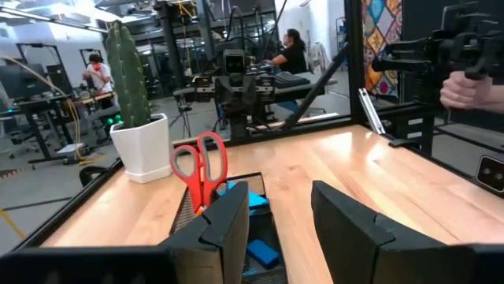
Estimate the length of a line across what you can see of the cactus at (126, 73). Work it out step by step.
Actual size ≈ 6.8 cm
Edge pixels: (112, 77), (141, 70)
Apparent size = √((141 − 112)² + (77 − 70)²) = 30 px
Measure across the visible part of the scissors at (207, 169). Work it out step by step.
Actual size ≈ 6.5 cm
Edge pixels: (185, 181), (227, 159)
Apparent size = √((227 − 185)² + (181 − 159)²) = 47 px
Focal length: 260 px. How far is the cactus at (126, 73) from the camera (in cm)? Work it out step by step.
Depth = focal length × actual size / apparent size = 260 × 6.8 / 30 = 58.9 cm
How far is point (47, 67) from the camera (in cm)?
435.9
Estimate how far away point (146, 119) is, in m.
0.64
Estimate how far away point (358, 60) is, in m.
0.75
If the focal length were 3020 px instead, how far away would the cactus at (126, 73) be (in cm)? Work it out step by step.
Depth = focal length × actual size / apparent size = 3020 × 6.8 / 30 = 684.5 cm
